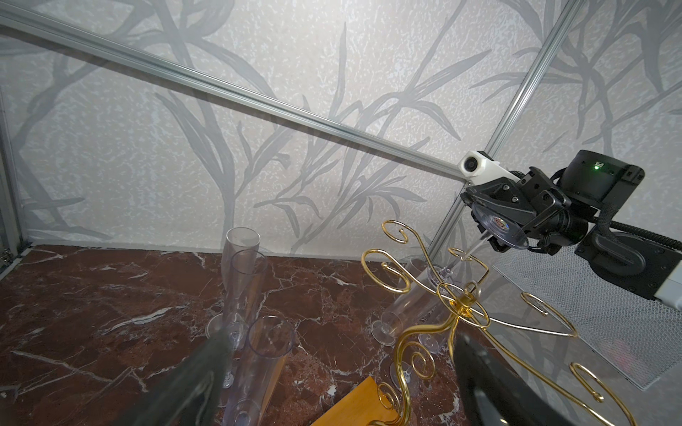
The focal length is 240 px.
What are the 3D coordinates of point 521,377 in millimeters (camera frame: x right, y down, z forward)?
(542, 460, 711)

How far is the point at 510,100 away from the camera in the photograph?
815 millimetres

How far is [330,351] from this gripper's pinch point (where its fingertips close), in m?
0.485

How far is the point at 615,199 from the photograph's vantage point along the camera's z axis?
299 mm

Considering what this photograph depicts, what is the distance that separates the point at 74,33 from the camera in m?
0.392

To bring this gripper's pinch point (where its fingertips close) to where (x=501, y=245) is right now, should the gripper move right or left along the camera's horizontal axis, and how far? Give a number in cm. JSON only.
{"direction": "right", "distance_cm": 22.7}

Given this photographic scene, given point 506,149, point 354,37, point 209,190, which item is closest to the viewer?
point 354,37

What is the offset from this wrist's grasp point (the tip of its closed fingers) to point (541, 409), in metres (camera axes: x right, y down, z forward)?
(0.051, -0.005, -0.035)

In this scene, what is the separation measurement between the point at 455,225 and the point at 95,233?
1119 millimetres

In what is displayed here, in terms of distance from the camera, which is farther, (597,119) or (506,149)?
(506,149)

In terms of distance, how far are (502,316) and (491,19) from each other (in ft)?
2.740

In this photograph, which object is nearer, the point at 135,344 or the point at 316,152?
the point at 135,344

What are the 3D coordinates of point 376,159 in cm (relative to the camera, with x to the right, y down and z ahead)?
(11.5, -15.2, 74.4)

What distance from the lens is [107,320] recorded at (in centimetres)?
41.8

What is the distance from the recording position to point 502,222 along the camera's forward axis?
0.973 feet

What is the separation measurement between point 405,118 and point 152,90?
2.015ft

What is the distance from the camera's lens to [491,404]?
73mm

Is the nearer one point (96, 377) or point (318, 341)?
point (96, 377)

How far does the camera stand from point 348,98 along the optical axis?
622 mm

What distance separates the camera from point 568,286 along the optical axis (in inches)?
24.86

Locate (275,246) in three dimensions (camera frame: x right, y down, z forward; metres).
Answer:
(-0.202, 0.103, 0.756)

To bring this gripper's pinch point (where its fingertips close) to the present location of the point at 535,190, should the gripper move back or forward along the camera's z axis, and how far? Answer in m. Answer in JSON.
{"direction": "forward", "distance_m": 0.209}

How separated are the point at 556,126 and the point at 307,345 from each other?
36.07 inches

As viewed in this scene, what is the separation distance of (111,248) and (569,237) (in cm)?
87.0

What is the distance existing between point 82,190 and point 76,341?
297 mm

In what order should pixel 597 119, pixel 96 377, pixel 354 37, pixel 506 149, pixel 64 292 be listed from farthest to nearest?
pixel 506 149, pixel 597 119, pixel 354 37, pixel 64 292, pixel 96 377

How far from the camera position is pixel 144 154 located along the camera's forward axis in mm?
517
